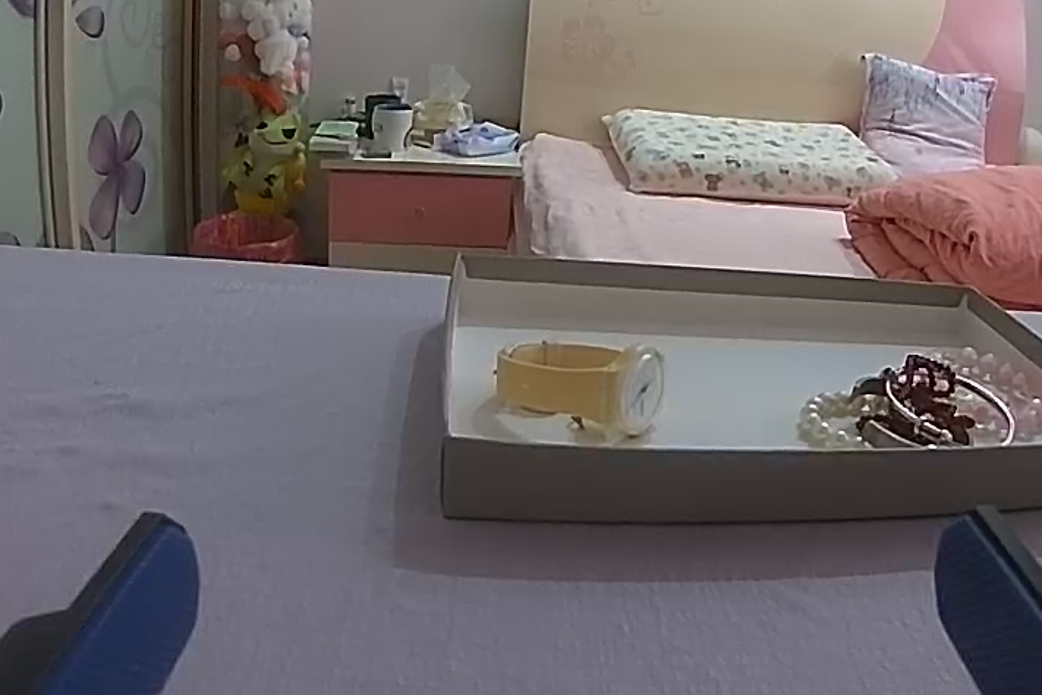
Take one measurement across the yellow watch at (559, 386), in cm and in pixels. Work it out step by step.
Actual span ≈ 7.3 cm
Edge pixels: (496, 383), (663, 393)
Apparent span = √((663 − 496)² + (393 − 383)²) = 167 px
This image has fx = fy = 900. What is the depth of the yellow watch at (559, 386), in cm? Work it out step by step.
Distance = focal length × actual span / apparent span = 900 × 7.3 / 167 = 39.3 cm
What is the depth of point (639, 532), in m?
0.33
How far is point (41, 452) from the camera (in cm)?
32.5
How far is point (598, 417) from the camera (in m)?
0.37
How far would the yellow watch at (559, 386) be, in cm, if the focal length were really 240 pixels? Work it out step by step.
Distance = focal length × actual span / apparent span = 240 × 7.3 / 167 = 10.5 cm
